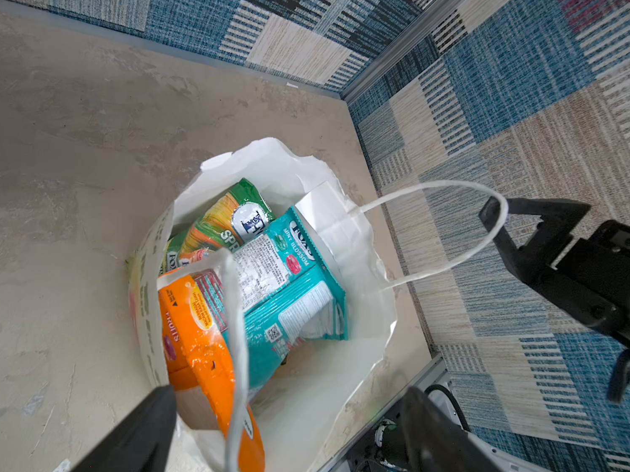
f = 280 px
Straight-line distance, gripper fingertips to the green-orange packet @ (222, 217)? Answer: About 20.6 centimetres straight-line.
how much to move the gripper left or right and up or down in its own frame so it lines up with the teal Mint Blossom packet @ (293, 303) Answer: It's 0.3 centimetres right and 9.2 centimetres down in the gripper's frame.
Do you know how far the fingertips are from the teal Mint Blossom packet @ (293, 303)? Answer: Estimated at 19.1 centimetres.
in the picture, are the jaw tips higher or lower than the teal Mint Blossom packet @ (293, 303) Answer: The jaw tips are lower in the picture.
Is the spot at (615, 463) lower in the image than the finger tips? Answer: Yes.
